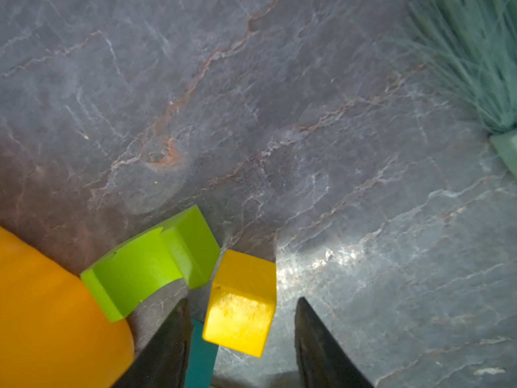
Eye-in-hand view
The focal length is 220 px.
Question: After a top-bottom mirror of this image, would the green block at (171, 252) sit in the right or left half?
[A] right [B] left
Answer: B

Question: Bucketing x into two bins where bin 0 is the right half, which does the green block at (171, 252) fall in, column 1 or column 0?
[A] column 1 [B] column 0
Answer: A

